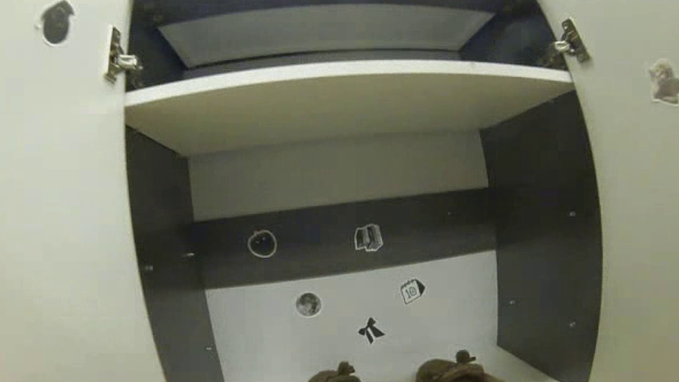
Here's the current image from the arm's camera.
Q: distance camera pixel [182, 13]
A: 39.1 cm from the camera.
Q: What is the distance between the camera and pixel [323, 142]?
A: Roughly 59.9 cm from the viewpoint.
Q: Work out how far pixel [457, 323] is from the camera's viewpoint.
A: 59.0 cm from the camera.
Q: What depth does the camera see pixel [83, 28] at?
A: It's 21.2 cm away.
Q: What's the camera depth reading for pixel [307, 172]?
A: Somewhere near 58.8 cm.
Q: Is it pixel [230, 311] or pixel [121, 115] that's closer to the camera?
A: That would be pixel [121, 115].
